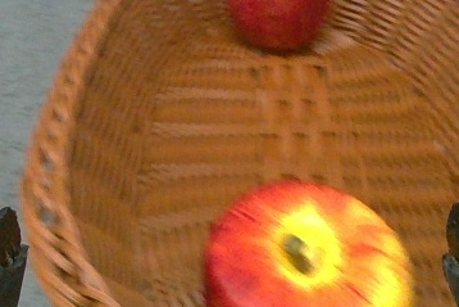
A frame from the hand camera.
Sorting detections by x descending, would the wicker basket located at <423, 104> come after or before an object sitting exactly at the image centre?
Before.
If the image were cropped to keep only x < width / 2, would the apple located at <309, 276> be cut out?
Yes.
